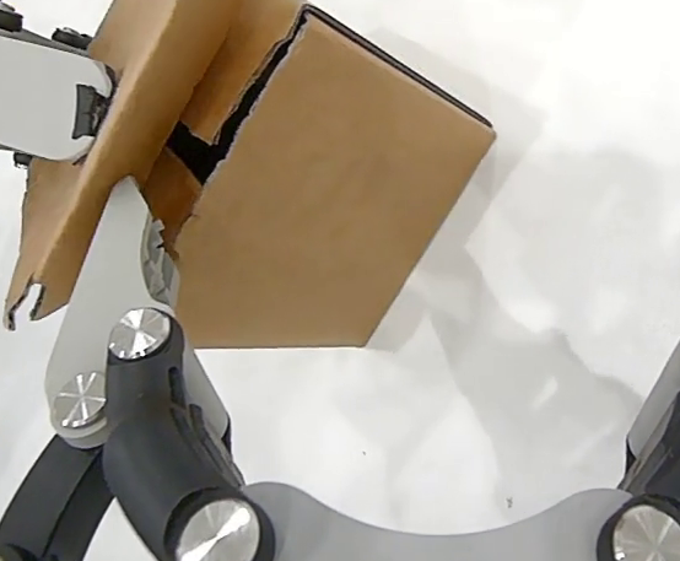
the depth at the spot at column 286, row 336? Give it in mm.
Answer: roughly 177 millimeters
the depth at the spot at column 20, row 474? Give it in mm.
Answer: roughly 332 millimeters
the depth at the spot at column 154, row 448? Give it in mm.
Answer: roughly 79 millimeters
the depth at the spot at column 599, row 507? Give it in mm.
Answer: roughly 65 millimeters
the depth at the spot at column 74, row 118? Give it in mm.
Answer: roughly 122 millimeters
